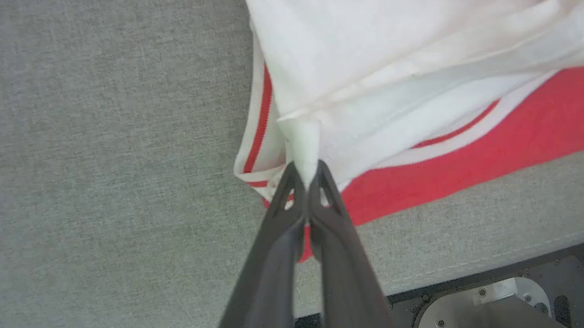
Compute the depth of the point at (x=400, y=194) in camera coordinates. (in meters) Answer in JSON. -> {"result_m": 0.143}
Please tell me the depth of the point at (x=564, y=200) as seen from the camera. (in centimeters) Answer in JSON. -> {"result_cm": 15.2}
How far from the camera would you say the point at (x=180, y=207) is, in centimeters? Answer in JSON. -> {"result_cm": 13.9}
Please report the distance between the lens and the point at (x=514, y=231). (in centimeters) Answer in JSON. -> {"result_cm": 15.4}
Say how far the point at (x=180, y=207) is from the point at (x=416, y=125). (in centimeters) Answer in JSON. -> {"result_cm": 10.9}
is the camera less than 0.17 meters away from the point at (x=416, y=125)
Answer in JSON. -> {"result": true}
